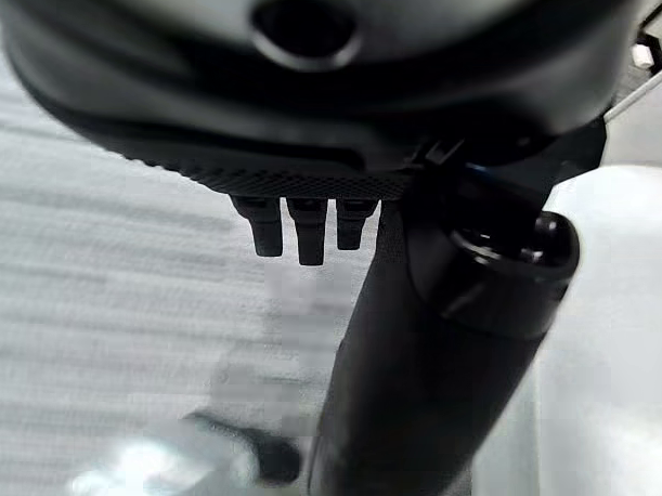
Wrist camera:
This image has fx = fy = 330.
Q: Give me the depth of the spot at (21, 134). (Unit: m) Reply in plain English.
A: The range from the camera to the spot at (21, 134) is 0.624 m.
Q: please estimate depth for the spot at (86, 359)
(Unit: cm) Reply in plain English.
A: From the lens, the spot at (86, 359) is about 53.6 cm away.
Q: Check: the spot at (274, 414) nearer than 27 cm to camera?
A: No
